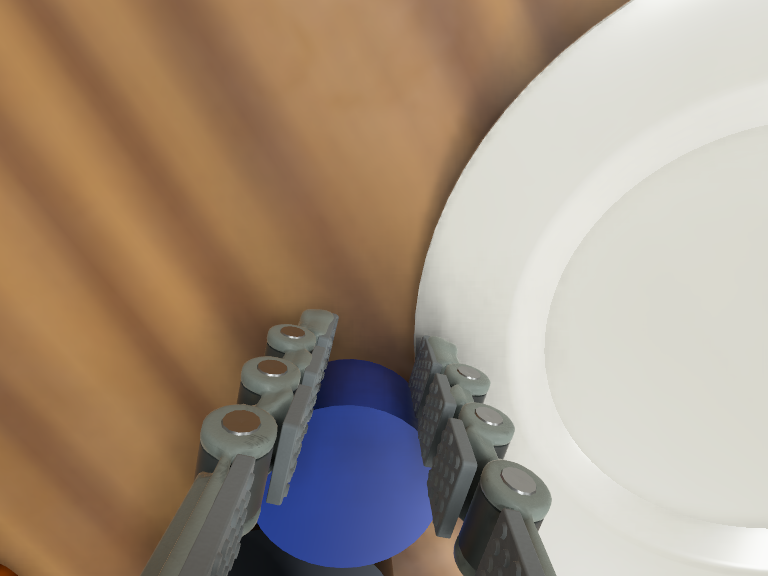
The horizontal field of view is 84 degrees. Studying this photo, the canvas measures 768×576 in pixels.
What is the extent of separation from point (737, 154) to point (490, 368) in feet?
0.364

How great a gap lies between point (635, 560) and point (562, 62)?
0.642 ft

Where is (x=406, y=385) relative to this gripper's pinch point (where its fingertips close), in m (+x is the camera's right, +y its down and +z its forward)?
(0.013, 0.009, 0.024)

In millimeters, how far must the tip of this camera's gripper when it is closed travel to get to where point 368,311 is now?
29

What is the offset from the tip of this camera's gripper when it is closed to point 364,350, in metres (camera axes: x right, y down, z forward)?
(-0.004, -0.005, 0.025)

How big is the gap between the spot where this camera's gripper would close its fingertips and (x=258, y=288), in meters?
0.055

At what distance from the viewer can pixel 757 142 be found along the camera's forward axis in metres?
0.141

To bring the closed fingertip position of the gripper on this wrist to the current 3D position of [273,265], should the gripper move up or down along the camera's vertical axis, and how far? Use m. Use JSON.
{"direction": "up", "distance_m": 0.038}

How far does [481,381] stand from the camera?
0.135 meters

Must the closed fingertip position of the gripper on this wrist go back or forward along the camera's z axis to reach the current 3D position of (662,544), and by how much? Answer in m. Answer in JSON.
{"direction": "forward", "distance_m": 0.030}

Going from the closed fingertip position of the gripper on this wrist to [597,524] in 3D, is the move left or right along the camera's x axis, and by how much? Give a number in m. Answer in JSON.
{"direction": "right", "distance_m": 0.092}

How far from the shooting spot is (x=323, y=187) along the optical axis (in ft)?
0.504

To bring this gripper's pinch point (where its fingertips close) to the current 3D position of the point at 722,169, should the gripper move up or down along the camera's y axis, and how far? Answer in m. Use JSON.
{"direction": "up", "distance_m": 0.070}

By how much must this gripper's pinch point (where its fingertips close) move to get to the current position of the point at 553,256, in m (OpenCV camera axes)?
(0.066, -0.041, 0.012)

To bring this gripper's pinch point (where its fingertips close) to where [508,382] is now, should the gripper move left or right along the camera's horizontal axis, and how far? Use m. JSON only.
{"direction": "right", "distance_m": 0.053}

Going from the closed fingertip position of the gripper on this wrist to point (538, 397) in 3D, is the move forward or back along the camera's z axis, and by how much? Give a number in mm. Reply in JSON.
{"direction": "forward", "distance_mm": 28}

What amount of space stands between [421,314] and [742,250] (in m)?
0.115

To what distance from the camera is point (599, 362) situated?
0.559ft

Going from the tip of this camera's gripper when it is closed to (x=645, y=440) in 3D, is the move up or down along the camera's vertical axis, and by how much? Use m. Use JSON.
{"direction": "down", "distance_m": 0.033}

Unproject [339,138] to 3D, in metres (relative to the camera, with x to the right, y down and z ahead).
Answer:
(-0.016, -0.052, 0.150)
